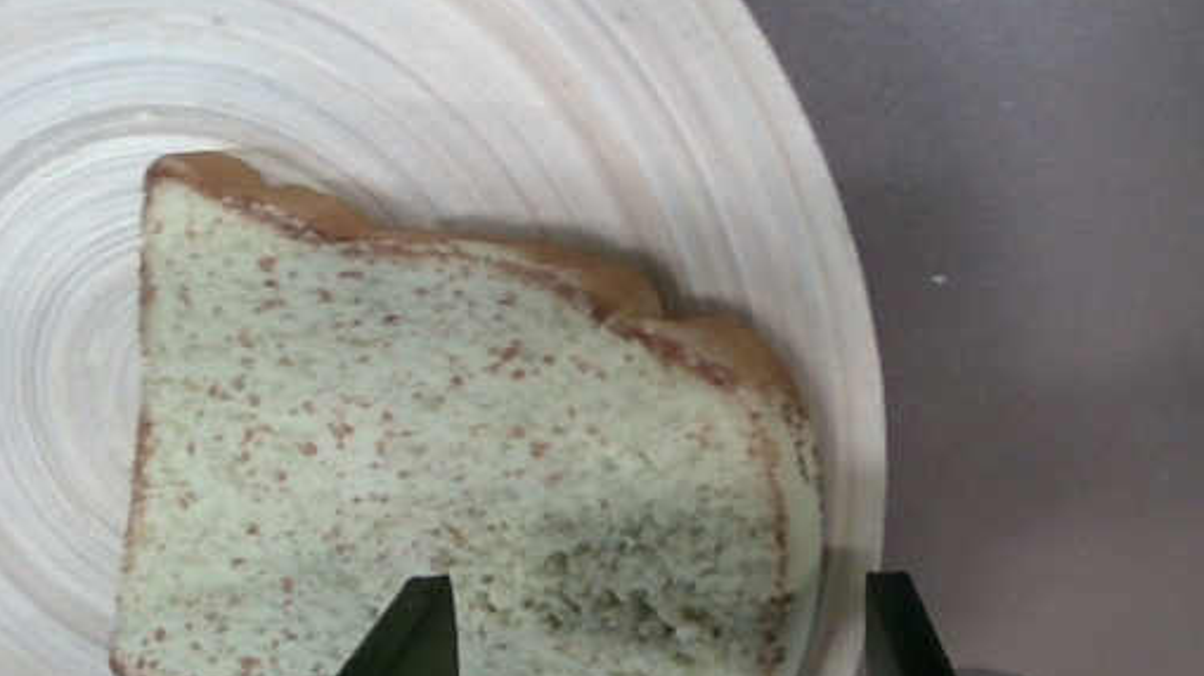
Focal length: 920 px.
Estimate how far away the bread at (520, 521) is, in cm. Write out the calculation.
Actual span: about 13.4 cm
Edges: (141, 421), (814, 599)
Span in the image = sqrt((814 - 141)^2 + (599 - 421)^2) = 696 px
Distance from the camera = focal length * actual span / span in the image = 920 * 13.4 / 696 = 17.7 cm
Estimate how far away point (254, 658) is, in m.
0.183
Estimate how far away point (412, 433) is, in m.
0.171
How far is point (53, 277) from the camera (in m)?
0.192
